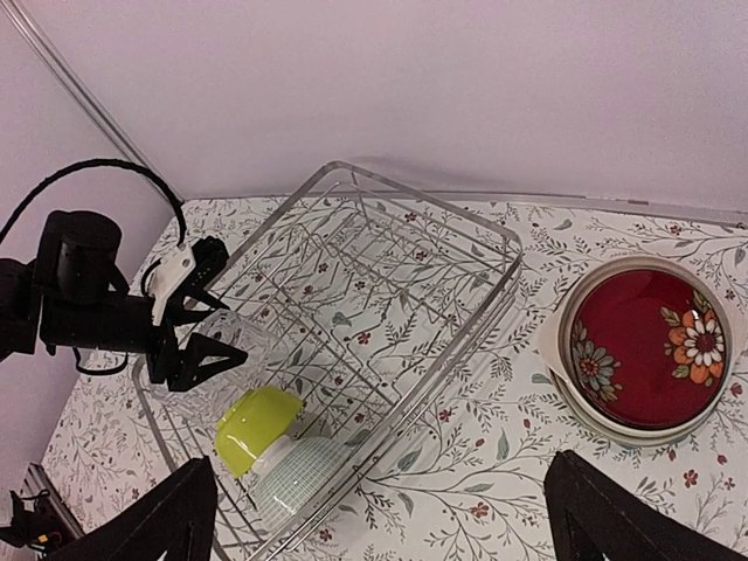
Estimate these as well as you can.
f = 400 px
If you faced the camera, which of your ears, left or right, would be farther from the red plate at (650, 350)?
right
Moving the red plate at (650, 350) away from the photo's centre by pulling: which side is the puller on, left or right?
right
